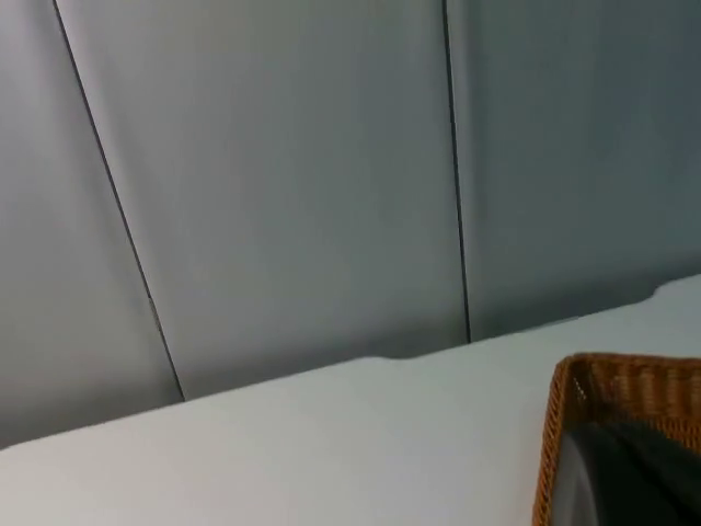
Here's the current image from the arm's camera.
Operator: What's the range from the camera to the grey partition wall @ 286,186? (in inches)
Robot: approx. 31.2 inches
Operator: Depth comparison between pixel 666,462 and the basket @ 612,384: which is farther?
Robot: the basket @ 612,384
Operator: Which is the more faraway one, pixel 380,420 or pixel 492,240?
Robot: pixel 492,240
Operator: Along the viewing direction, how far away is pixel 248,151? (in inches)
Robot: approx. 30.1 inches
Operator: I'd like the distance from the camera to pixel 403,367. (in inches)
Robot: approx. 33.3 inches
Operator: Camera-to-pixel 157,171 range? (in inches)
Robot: approx. 29.8 inches
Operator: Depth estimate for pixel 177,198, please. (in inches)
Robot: approx. 30.5 inches
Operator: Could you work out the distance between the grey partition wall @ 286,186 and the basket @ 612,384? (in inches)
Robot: approx. 16.5 inches
